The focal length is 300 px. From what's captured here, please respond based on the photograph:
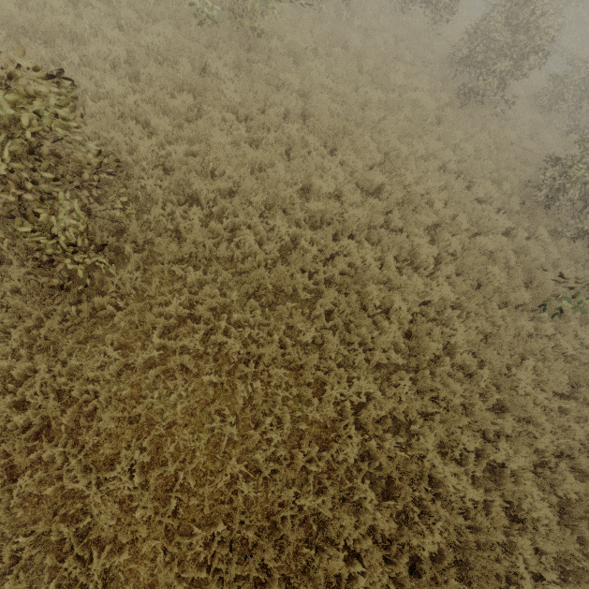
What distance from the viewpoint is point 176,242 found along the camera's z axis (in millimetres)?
6237

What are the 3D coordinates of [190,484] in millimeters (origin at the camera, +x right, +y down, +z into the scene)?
(-1689, 3087, 4879)

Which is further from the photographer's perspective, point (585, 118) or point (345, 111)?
point (585, 118)

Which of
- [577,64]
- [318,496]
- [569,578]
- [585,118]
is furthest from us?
[585,118]

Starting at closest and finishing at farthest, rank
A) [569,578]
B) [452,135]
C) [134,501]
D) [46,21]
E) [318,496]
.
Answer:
1. [134,501]
2. [318,496]
3. [569,578]
4. [46,21]
5. [452,135]

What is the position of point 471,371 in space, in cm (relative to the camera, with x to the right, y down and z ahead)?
(432, 187, 733)

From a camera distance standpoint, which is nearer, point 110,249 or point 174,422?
point 174,422

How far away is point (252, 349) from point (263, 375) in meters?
0.55

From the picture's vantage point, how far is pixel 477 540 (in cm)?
548

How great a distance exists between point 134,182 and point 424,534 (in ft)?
29.6

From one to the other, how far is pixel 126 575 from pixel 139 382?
8.66 feet

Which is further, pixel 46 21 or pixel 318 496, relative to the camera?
pixel 46 21

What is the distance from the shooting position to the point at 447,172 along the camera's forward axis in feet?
35.3

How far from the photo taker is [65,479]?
4222 millimetres

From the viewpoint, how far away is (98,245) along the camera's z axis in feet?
17.4

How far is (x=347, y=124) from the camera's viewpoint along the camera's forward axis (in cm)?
977

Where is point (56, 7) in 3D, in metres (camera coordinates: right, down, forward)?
(-5.97, -7.19, 7.48)

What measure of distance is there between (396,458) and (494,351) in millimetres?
4052

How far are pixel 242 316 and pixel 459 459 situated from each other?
5.59 meters

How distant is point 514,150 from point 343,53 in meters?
8.18

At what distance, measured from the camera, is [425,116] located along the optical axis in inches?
448

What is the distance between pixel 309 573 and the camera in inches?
190

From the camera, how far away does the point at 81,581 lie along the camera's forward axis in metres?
4.07
